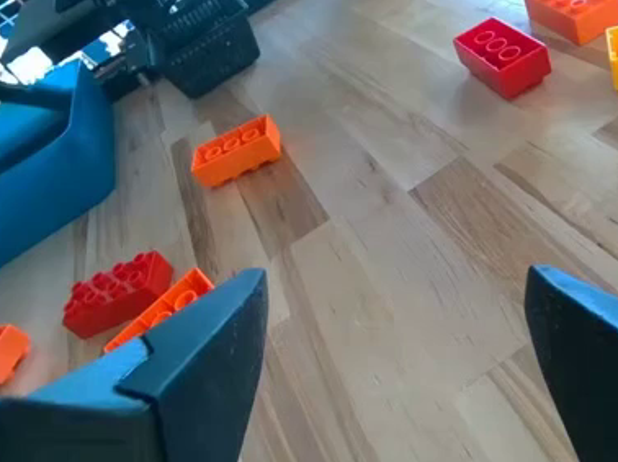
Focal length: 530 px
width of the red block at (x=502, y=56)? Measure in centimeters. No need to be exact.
4 centimeters
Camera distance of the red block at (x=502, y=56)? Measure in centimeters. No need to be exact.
32 centimeters
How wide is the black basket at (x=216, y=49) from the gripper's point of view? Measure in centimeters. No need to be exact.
10 centimeters
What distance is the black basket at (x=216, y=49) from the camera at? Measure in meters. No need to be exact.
0.52 meters
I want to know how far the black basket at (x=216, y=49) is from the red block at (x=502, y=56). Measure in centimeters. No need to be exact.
30 centimeters
